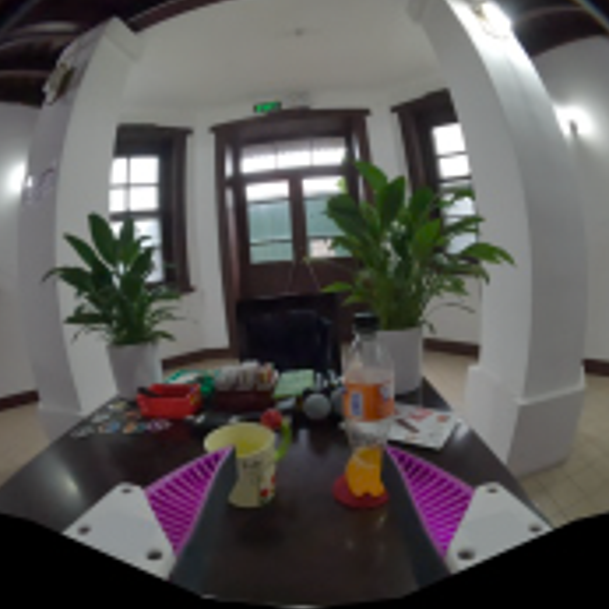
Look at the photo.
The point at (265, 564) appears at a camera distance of 9.5 in.
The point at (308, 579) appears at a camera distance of 8.7 in.
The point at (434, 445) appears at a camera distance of 17.8 in.
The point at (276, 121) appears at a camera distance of 127.8 in.
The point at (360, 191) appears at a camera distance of 139.4 in.
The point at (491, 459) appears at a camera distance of 14.9 in.
